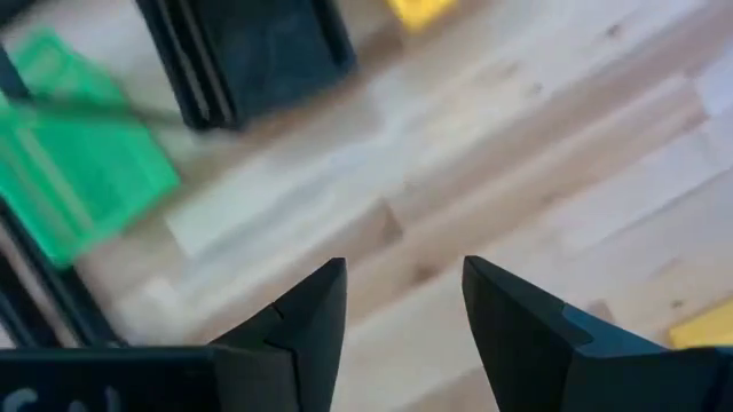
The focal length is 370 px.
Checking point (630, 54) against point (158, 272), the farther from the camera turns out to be point (158, 272).
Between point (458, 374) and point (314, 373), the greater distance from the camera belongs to point (458, 374).
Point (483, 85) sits 31.4 centimeters from the camera.
